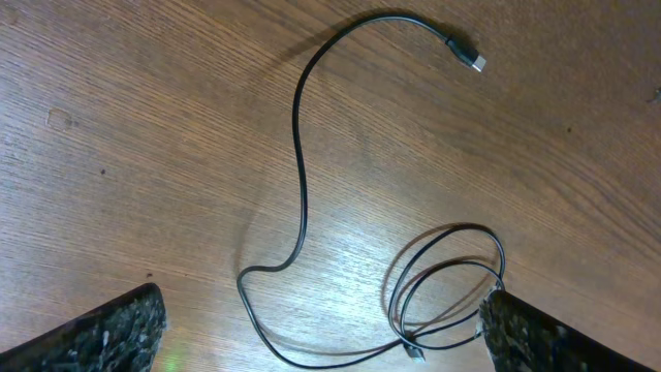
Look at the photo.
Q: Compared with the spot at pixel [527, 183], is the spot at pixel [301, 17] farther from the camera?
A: Nope
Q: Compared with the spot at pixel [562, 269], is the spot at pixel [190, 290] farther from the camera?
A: Nope
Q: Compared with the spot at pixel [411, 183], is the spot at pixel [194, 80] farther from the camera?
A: Nope
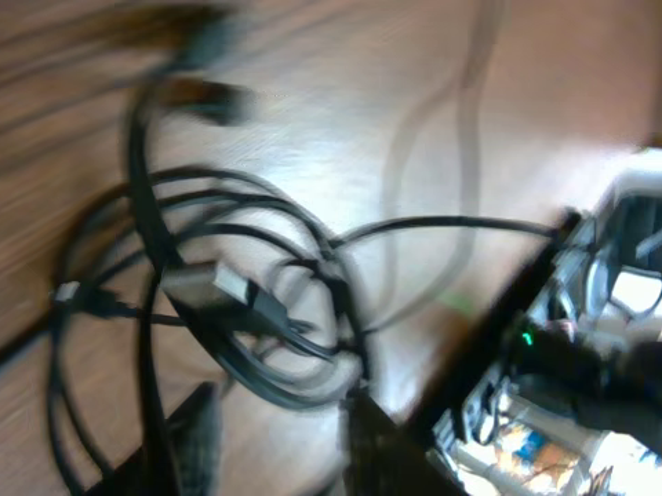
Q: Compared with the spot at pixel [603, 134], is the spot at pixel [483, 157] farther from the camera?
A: Nope
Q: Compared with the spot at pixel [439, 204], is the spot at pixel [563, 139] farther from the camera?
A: Yep
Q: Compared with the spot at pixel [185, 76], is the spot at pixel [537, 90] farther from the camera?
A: Yep
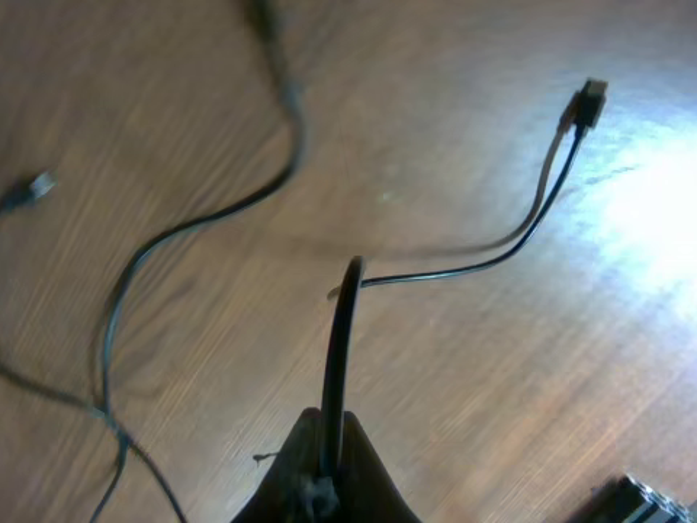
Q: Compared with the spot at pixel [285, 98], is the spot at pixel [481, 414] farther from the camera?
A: Yep
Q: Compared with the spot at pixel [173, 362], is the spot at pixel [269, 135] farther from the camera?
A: Nope
